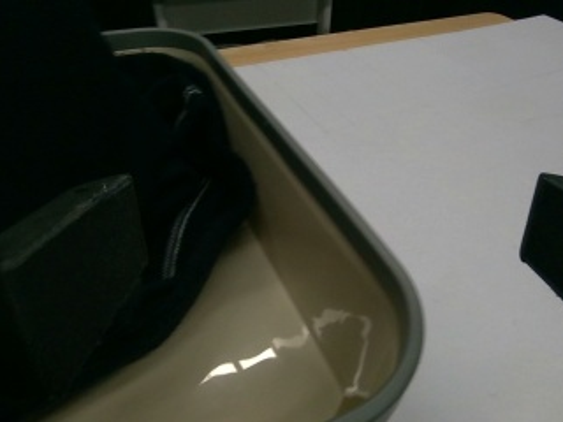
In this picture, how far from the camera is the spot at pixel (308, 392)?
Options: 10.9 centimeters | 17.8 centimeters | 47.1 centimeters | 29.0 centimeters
17.8 centimeters
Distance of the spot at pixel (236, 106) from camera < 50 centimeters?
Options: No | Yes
Yes
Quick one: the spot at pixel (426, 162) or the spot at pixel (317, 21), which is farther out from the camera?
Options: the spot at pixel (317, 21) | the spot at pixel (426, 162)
the spot at pixel (317, 21)
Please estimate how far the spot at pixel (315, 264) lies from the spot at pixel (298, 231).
1.8 centimeters
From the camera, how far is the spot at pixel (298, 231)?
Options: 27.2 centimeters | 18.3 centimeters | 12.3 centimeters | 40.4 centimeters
18.3 centimeters
